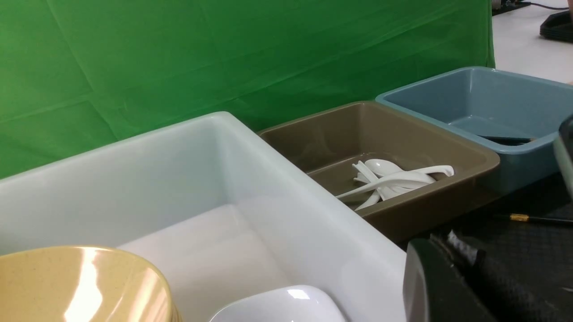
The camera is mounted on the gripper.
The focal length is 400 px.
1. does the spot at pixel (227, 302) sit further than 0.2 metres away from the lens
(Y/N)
Y
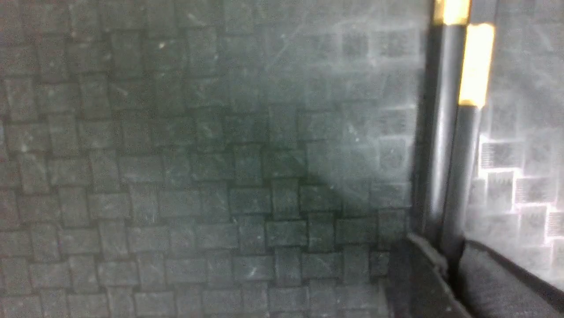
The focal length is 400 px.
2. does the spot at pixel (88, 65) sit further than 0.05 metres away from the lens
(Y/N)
Y
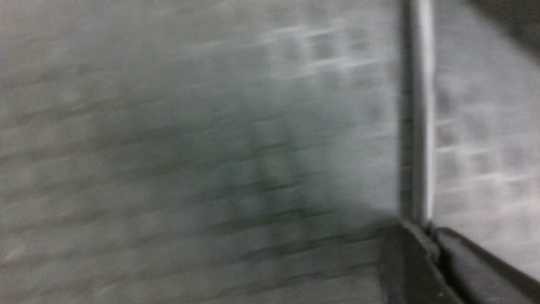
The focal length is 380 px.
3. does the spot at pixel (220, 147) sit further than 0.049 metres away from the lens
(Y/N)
Y
